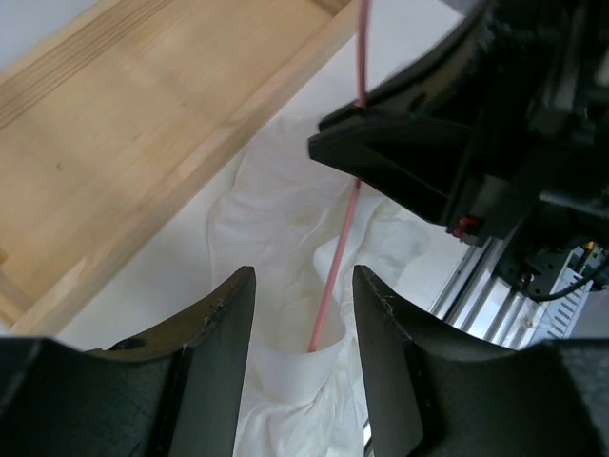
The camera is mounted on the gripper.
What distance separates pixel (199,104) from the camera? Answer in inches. 18.5in
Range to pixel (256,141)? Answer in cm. 46.3cm
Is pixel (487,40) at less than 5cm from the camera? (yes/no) no
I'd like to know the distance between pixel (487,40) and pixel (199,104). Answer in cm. 41.8cm
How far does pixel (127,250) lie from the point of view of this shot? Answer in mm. 385mm
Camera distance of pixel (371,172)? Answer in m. 0.190m
